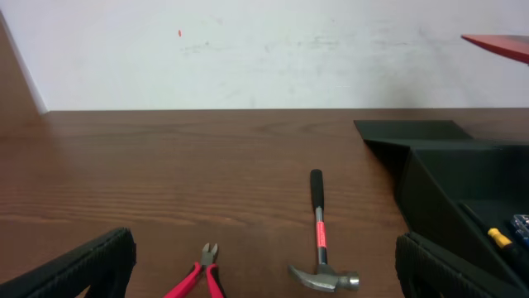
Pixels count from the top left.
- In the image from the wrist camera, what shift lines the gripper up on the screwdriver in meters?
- right by 0.242 metres; down by 0.133 metres
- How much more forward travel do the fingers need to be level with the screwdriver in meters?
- 0.118 metres
